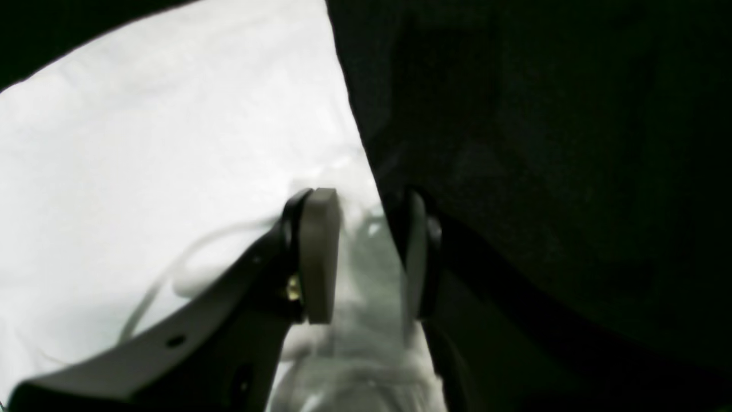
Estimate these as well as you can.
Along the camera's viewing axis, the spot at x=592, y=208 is 113 millimeters out.
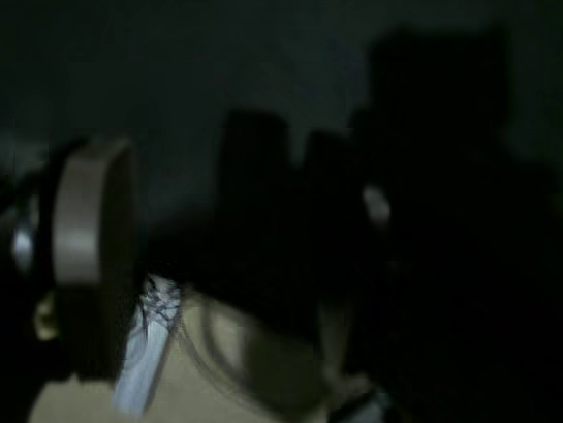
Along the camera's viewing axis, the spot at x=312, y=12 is 201 millimeters out.
